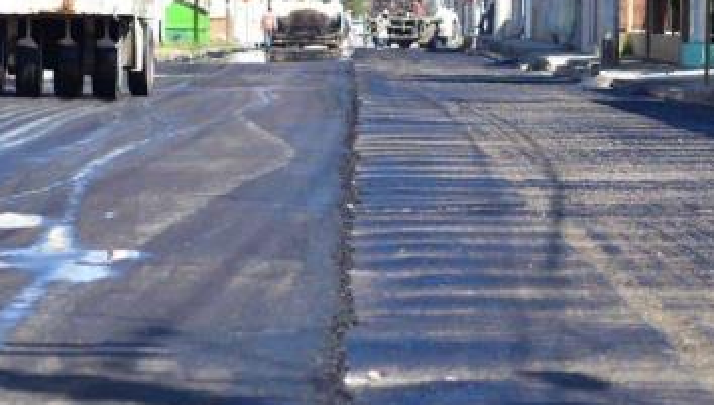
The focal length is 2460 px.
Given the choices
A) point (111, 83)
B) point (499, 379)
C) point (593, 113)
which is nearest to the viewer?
point (499, 379)

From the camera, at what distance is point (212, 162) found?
63.4ft

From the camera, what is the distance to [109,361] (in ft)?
28.5

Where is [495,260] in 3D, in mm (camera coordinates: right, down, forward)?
(675, 286, 12004)

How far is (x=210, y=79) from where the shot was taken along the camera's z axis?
43.7 metres

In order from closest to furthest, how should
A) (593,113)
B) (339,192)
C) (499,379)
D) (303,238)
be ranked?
(499,379), (303,238), (339,192), (593,113)

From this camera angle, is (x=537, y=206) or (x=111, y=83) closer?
(x=537, y=206)

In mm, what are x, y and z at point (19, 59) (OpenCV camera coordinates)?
(-4835, -2049, 35193)

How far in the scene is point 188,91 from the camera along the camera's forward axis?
36.9 meters

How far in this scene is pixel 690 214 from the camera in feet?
47.3

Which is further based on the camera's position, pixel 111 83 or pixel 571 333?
pixel 111 83

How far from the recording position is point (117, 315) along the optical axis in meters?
9.96

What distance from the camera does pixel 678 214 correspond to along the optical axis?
567 inches

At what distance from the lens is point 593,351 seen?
29.4 feet

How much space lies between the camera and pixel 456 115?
27.5 metres

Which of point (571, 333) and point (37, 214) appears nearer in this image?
point (571, 333)

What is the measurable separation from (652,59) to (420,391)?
51436mm

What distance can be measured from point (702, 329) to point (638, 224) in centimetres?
431

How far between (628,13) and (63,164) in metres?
52.3

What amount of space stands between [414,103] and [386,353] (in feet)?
72.6

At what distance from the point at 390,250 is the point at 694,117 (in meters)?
15.5

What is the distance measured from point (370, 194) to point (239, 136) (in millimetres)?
7366

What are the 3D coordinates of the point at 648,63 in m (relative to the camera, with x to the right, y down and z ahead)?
(6.58, -3.14, 55.46)
